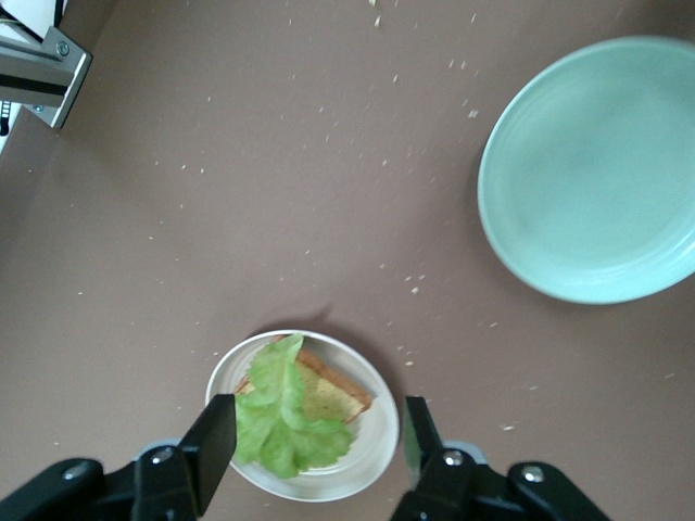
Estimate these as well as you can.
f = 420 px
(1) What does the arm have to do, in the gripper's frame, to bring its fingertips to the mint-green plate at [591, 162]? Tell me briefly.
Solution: 8.1 inches right, 4.7 inches up and 7.3 inches forward to get there.
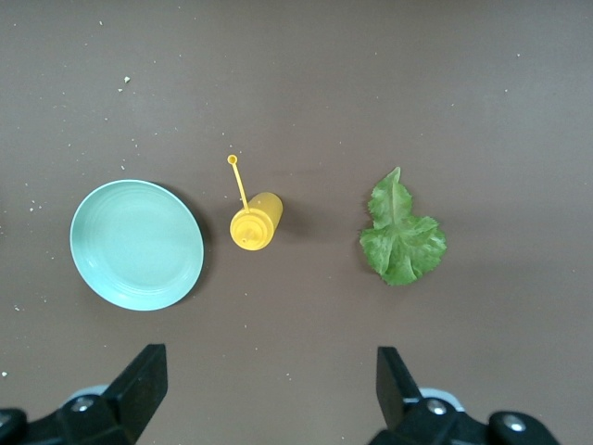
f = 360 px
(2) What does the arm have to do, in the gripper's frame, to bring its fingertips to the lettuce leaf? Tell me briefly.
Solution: 6.4 inches right, 0.2 inches up and 14.0 inches forward to get there.
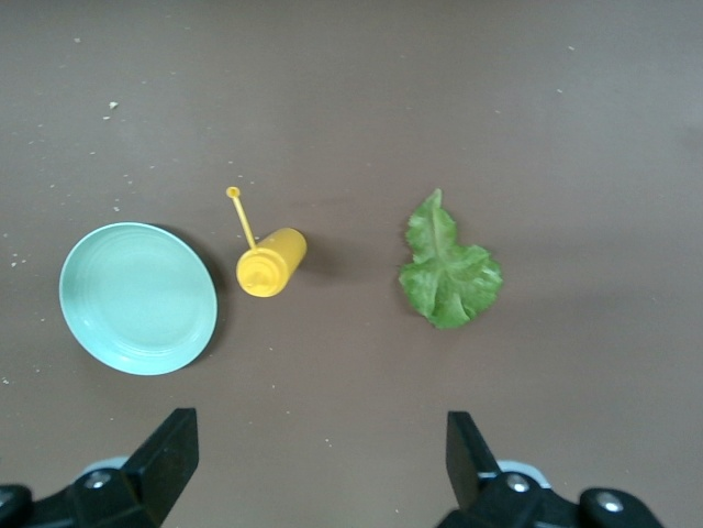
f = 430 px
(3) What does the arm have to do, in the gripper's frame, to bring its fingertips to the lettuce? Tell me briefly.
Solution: 5.1 inches right, 0.5 inches up and 14.3 inches forward to get there.
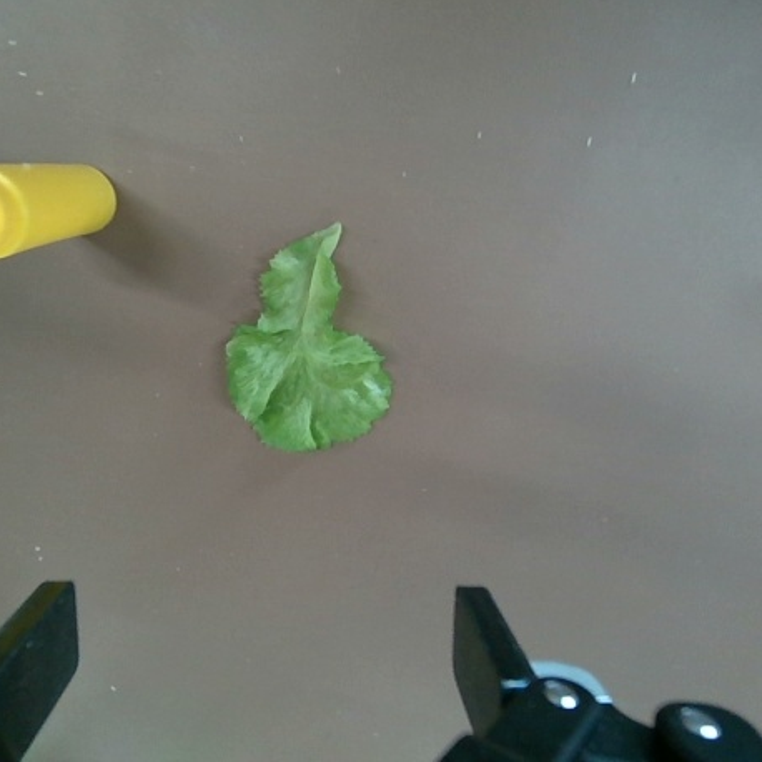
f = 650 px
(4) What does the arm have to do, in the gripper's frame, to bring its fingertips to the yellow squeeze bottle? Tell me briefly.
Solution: 5.4 inches left, 4.8 inches up and 7.2 inches forward to get there.
